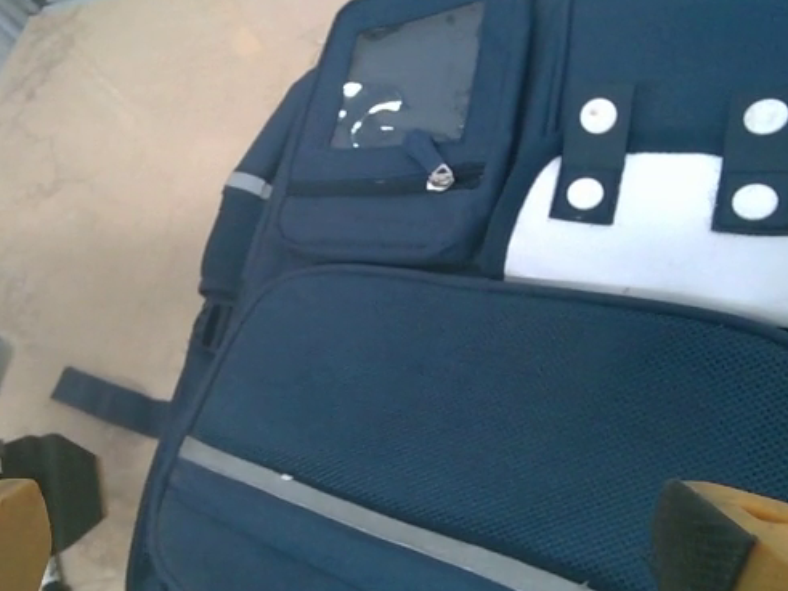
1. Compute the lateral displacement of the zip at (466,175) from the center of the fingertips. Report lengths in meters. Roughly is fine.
0.05 m right.
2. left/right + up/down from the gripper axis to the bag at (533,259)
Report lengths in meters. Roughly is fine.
0.07 m right, 0.04 m down.
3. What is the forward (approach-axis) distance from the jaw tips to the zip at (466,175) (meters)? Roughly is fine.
About 0.22 m.
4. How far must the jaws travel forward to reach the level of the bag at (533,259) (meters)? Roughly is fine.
About 0.17 m.
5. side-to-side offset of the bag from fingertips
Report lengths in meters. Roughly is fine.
0.07 m right.
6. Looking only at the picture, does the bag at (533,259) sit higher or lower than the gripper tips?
Higher.
